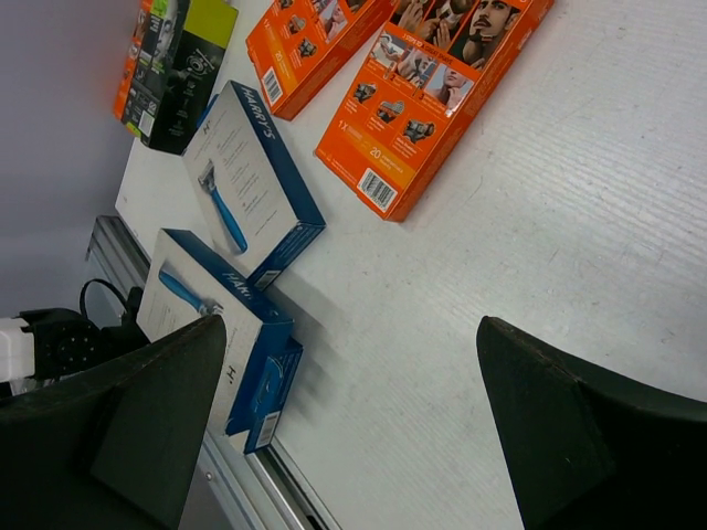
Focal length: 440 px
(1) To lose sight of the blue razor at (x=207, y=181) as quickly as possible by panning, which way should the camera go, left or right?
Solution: right
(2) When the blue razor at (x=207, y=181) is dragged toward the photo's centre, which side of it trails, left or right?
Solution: left
